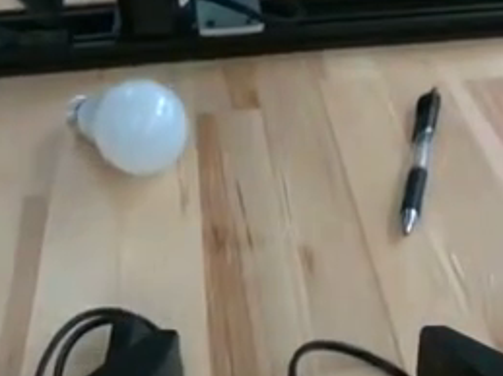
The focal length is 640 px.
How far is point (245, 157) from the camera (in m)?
0.411
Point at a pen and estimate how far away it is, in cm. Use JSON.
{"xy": [428, 103], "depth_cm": 43.4}
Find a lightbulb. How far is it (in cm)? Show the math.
Pixel: (131, 117)
Edge pixels: (104, 91), (175, 159)
Size in pixels = sqrt((175 - 104)**2 + (159 - 91)**2) = 98 px
Actual size ~ 5.9 cm
Distance = focal length * actual size / size in pixels = 640 * 5.9 / 98 = 38.5 cm
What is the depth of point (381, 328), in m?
0.317
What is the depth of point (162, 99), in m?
0.381
